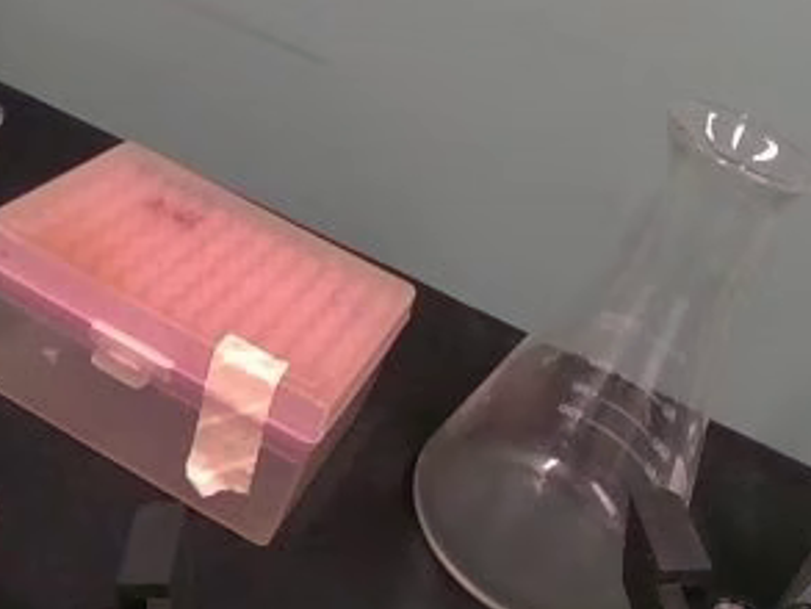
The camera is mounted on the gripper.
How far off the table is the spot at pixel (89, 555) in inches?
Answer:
0.0 inches.
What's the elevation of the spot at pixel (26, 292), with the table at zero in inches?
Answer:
1.7 inches.
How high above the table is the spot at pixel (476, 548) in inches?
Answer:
0.6 inches.
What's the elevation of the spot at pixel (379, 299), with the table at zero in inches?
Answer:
2.0 inches.
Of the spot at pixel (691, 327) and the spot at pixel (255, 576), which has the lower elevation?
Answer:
The spot at pixel (255, 576).
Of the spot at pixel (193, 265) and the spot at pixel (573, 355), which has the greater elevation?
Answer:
The spot at pixel (573, 355).
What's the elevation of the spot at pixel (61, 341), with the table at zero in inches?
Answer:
1.3 inches.
